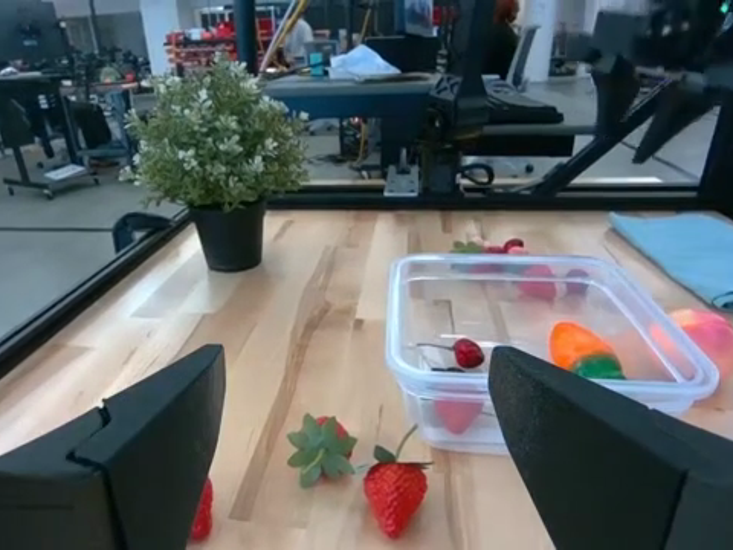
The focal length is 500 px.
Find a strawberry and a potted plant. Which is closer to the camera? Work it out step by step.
Strawberry: at (321, 442), depth ~ 28.5 cm
Potted plant: at (223, 152), depth ~ 46.4 cm
Compare the depths: 28.5 < 46.4
Answer: strawberry
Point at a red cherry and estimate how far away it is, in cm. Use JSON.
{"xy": [468, 350], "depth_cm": 35.9}
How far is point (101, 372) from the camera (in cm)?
39.5
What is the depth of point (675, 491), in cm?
5.9
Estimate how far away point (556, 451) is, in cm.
8.3
